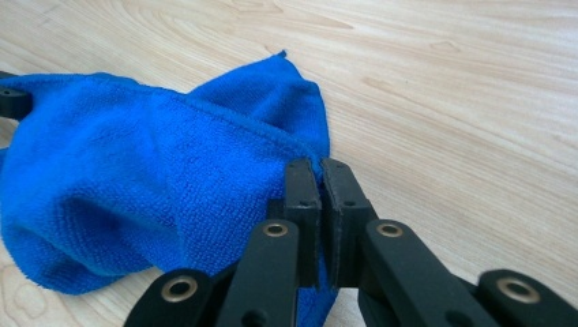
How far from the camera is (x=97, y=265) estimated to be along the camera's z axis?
125 millimetres

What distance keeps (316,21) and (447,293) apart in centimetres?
25.7

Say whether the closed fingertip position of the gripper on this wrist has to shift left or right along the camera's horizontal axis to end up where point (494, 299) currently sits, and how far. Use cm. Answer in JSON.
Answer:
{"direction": "right", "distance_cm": 2.7}

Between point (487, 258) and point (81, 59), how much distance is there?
13.98 inches

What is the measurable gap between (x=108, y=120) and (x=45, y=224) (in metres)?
0.08

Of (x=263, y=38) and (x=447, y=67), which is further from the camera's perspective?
(x=263, y=38)

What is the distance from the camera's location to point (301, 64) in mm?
232

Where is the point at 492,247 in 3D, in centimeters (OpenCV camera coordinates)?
(9.9, 4.1, 14.2)

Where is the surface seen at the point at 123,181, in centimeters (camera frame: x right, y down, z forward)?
(-7.0, 0.8, 12.6)

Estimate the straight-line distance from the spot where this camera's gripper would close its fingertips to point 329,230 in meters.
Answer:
0.03

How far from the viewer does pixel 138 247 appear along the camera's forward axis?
0.450ft

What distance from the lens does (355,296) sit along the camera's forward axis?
0.14 metres

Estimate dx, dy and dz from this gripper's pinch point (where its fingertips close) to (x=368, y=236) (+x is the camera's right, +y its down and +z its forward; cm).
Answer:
(1.0, 1.0, -4.4)

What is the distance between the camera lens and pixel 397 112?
194 millimetres

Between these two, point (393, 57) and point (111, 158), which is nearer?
point (111, 158)

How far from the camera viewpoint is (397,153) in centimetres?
17.7

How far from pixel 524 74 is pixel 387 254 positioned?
0.21 m

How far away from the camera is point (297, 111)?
19.1 cm

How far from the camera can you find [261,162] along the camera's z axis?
0.415 feet

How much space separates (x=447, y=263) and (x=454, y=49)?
16.1 cm

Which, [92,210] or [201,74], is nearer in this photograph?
[92,210]

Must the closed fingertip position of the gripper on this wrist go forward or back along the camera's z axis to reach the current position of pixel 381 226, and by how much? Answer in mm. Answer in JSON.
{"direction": "back", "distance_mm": 41}

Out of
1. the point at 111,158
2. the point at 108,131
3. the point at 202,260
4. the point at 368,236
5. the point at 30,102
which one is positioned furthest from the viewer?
the point at 30,102

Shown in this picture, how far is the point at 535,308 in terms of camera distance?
0.05 m

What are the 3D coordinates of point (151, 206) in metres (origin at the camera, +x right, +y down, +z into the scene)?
(-0.054, 0.017, 0.116)

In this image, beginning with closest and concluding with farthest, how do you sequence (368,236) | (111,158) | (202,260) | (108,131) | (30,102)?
(368,236), (202,260), (111,158), (108,131), (30,102)

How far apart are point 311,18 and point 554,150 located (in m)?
0.20
